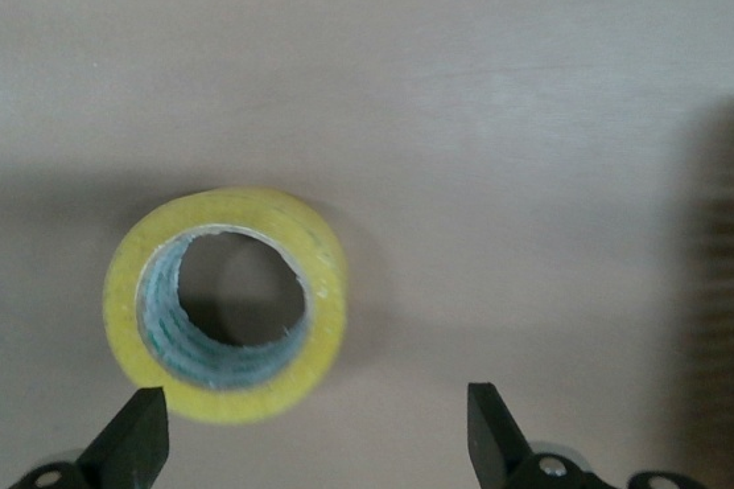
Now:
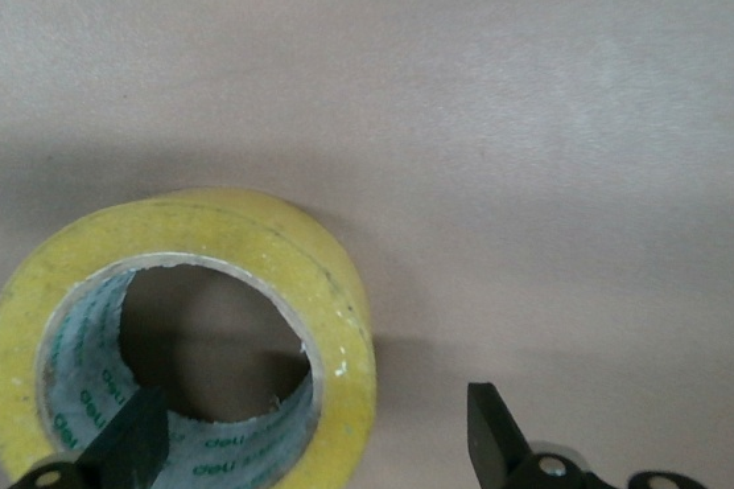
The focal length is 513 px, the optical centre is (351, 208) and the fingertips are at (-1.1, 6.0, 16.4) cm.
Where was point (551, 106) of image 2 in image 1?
[463, 121]
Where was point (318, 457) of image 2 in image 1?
[311, 350]
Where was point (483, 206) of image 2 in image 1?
[422, 192]
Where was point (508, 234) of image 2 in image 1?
[440, 210]
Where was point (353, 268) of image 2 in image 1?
[333, 235]
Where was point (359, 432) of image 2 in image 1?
[336, 333]
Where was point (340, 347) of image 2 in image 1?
[321, 279]
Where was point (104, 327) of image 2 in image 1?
[169, 281]
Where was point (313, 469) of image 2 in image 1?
[308, 358]
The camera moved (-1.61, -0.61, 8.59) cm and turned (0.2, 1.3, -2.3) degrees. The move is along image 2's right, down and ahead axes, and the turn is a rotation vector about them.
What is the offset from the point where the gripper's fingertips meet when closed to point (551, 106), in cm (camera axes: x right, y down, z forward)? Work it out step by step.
In image 1: (463, 121)
Lens distortion: small
Without the rotation = (463, 121) rotated by (-0.2, -1.3, 2.3) degrees = (454, 128)
Disparity in x = 454 - 551 = -97 px
Pixels from centre = 454 - 351 = 103 px
Depth = (focal length × move right - pixels from centre × move ahead) / disparity = (513 × (-1.61) - 103 × 8.59) / (-97) = (-825.93 - 884.77) / (-97) = -1710.7 / (-97) = 17.6 cm
Right of the camera = (x - centre x) × depth / focal length = (551 - 351) × 17.6 / 513 = 6.9 cm
Down from the camera = (y - centre y) × depth / focal length = (106 - 208) × 17.6 / 513 = -3.5 cm
Offset = (right, down, depth) - fingertips = (6.9, -3.5, 17.6) - (-1.1, 6.0, 16.4) = (8.0, -9.5, 1.2) cm
Would the fingertips close on that exact spot? no
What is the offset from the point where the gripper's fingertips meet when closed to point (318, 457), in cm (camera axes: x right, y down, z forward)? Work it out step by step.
In image 1: (311, 350)
Lens distortion: small
Without the rotation = (311, 350) rotated by (-0.2, -1.3, 2.3) degrees = (293, 350)
Disparity in y = 350 - 457 = -107 px
Pixels from centre = 350 - 208 = 142 px
Depth = (focal length × move down - pixels from centre × move ahead) / disparity = (513 × (-0.61) - 142 × 8.59) / (-107) = (-312.93 - 1219.78) / (-107) = -1532.71 / (-107) = 14.3 cm
Right of the camera = (x - centre x) × depth / focal length = (318 - 351) × 14.3 / 513 = -0.9 cm
Down from the camera = (y - centre y) × depth / focal length = (457 - 208) × 14.3 / 513 = 6.9 cm
Offset = (right, down, depth) - fingertips = (-0.9, 6.9, 14.3) - (-1.1, 6.0, 16.4) = (0.2, 0.9, -2.1) cm
Would the fingertips close on that exact spot? yes
